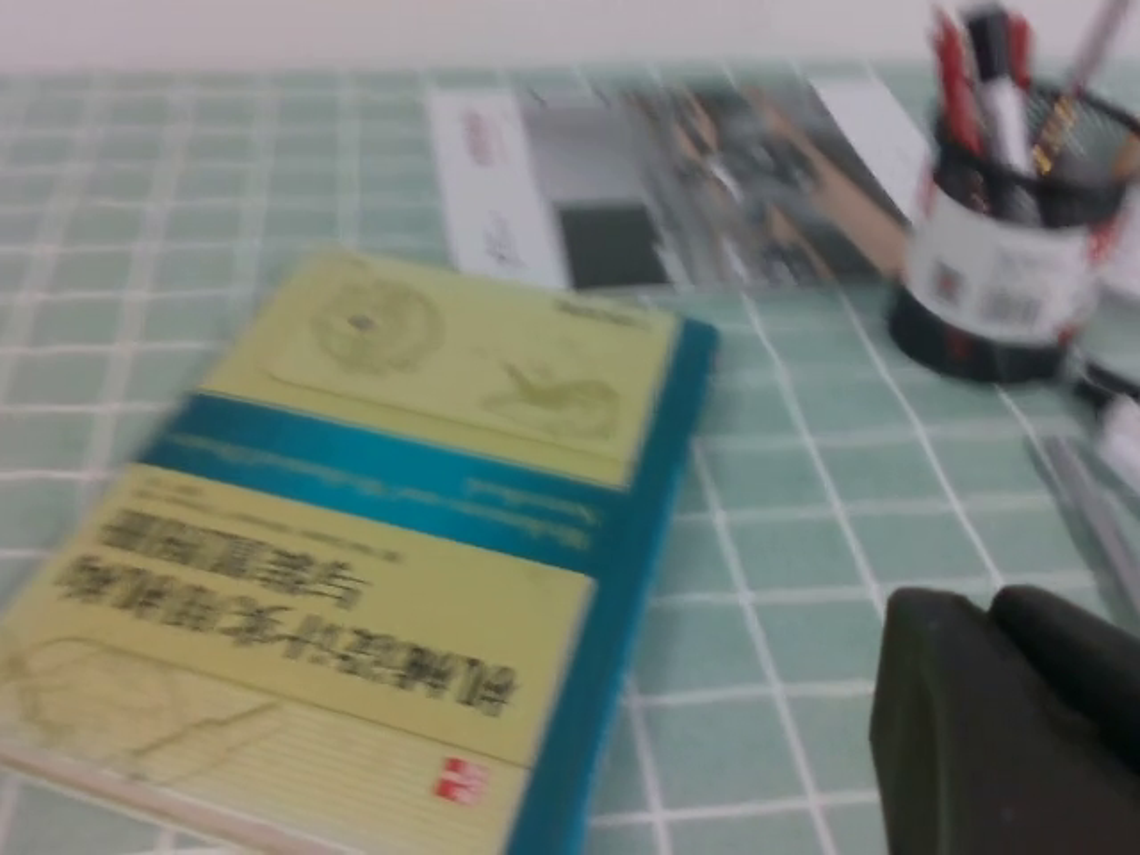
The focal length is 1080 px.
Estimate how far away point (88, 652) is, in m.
0.355
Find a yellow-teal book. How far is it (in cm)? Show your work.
Pixel: (383, 537)
Edges: (114, 482), (635, 627)
Size in the image = √((635 - 114)² + (627 - 482)²) = 541 px
Actual size ≈ 20.5 cm
Depth = focal length · actual size / size in the image = 1080 · 20.5 / 541 = 40.9 cm
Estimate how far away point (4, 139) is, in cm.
67.8
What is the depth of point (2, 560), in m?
0.417
